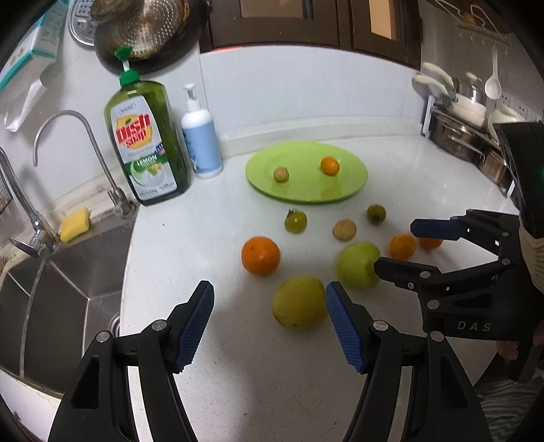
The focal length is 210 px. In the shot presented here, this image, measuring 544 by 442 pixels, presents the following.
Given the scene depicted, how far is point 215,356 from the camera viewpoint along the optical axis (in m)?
0.164

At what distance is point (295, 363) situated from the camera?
0.513ft

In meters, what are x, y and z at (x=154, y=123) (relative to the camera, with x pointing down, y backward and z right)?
(-0.164, -0.253, -0.176)

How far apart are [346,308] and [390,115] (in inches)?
26.36

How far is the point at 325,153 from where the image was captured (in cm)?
40.6

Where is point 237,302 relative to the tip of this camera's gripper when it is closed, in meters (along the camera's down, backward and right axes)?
(0.039, -0.075, -0.032)

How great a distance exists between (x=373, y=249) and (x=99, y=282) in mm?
604

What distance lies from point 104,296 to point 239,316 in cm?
51.2

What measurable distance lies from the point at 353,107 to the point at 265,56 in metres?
0.275

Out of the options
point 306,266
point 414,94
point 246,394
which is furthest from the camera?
point 414,94

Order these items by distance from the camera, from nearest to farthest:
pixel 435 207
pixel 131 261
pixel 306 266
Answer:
pixel 306 266
pixel 131 261
pixel 435 207

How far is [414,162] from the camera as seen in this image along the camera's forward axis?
1.340ft

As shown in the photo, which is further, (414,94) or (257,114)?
(414,94)

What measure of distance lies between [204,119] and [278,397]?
393 millimetres

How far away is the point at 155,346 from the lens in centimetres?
6.0

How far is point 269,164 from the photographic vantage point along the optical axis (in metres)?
0.388

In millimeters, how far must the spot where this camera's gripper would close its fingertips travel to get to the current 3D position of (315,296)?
49

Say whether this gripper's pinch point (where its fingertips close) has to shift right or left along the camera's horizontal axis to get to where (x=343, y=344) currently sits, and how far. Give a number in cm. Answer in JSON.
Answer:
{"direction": "right", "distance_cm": 3.4}

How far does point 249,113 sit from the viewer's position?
1.338 feet

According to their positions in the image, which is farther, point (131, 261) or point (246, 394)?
point (131, 261)

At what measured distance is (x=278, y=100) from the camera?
15.90 inches

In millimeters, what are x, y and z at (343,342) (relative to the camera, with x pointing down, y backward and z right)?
(51, -81, 34)

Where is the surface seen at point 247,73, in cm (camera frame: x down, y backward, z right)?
(-32.6, -34.3, -4.6)

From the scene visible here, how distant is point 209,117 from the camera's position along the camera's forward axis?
317 mm

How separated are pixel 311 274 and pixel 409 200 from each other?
0.236 metres

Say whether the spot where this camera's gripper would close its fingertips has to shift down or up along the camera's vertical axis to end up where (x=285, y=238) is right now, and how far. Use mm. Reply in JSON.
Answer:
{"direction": "up", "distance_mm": 25}

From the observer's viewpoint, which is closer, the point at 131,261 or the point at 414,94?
the point at 131,261
